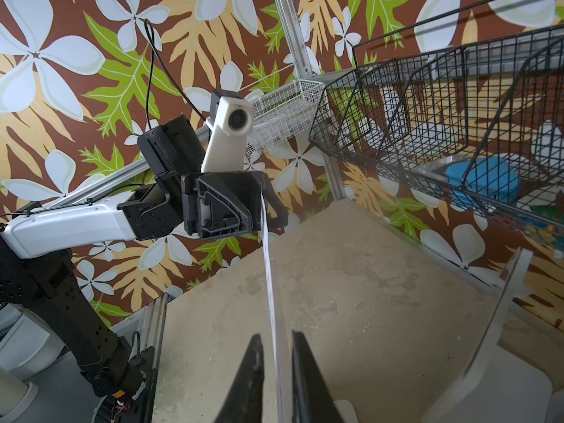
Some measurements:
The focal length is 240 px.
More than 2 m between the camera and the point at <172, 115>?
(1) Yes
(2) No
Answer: (2)
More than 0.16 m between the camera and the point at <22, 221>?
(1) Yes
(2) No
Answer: (1)
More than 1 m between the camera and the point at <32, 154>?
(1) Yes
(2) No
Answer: (2)
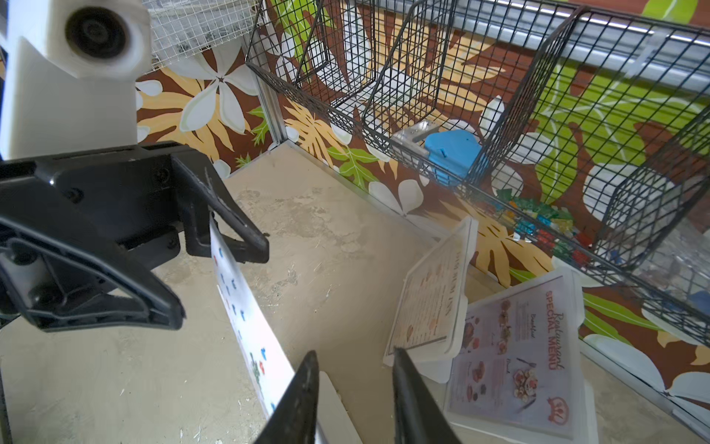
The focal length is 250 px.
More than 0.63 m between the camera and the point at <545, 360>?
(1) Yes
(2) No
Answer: (2)
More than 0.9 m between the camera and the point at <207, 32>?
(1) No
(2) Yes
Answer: (1)
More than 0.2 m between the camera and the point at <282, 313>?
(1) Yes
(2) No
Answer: (1)
